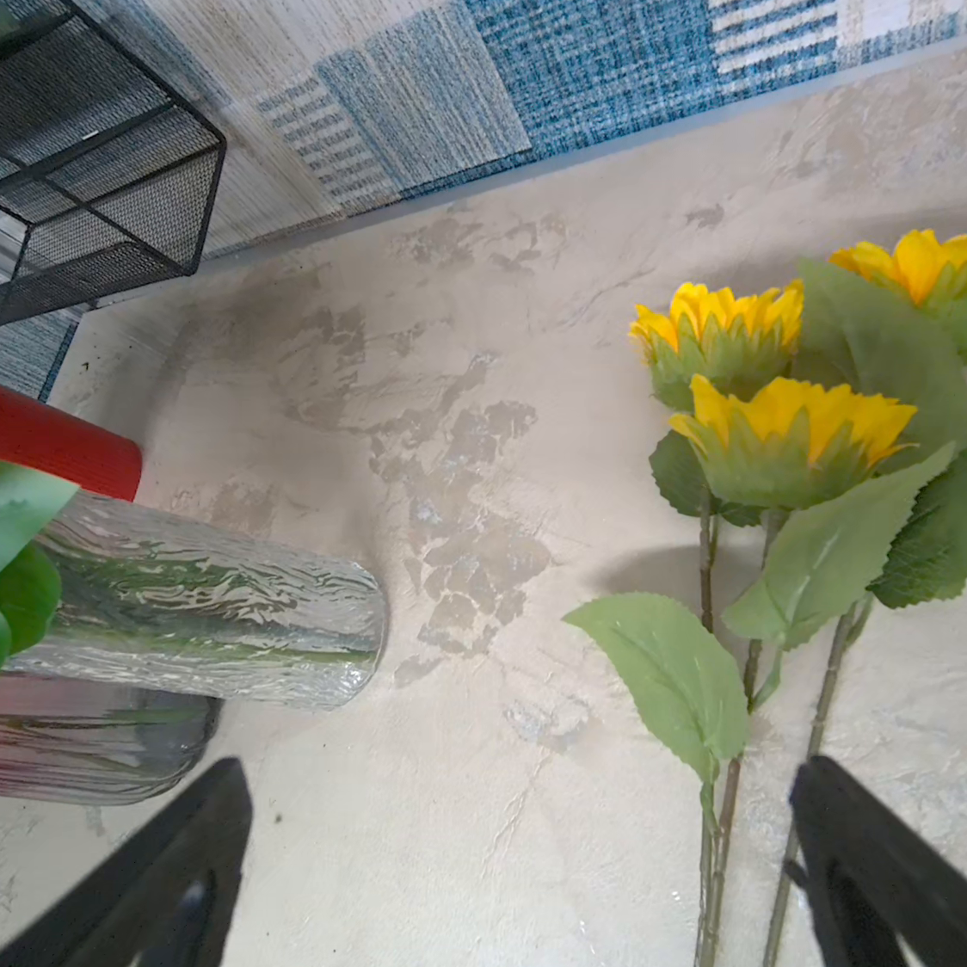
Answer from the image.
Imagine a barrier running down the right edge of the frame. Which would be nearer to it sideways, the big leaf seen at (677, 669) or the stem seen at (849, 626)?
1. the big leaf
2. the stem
2

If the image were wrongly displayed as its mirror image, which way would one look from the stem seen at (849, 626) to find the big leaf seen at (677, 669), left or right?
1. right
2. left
1

